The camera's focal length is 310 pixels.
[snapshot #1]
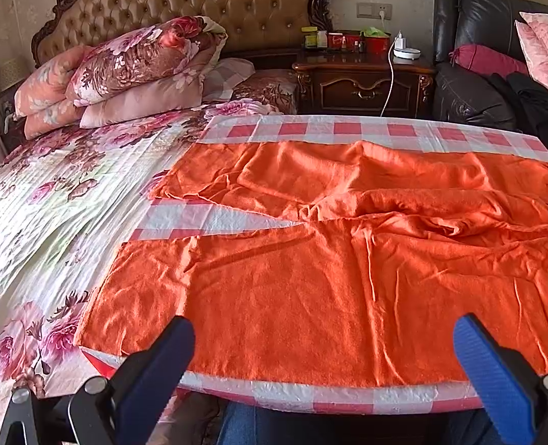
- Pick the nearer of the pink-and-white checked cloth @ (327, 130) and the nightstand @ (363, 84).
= pink-and-white checked cloth
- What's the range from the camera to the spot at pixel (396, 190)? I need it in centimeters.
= 39.9
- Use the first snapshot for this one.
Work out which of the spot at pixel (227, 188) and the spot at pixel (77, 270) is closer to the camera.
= spot at pixel (227, 188)
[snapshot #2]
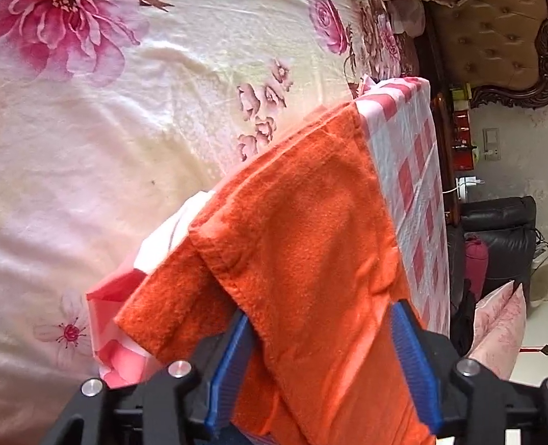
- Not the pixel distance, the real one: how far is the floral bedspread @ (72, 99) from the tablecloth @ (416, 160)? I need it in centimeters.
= 40.7
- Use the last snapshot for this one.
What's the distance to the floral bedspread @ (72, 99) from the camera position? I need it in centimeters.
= 17.4
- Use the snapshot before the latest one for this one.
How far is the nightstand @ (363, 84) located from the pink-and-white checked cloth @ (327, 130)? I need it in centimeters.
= 66.3
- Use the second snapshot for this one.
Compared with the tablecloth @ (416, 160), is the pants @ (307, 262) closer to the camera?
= Yes
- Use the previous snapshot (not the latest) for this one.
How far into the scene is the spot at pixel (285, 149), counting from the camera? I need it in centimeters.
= 58.0
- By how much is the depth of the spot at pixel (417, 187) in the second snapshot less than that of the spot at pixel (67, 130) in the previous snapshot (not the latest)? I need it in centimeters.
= 102.6
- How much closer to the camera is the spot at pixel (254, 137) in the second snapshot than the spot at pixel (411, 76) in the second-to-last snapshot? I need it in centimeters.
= 74.6
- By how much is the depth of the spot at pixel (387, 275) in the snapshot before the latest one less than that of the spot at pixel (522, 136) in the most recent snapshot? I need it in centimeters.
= 83.7
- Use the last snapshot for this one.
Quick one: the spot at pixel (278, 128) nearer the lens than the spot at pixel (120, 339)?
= No
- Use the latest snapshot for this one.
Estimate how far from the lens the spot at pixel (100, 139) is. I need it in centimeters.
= 19.6
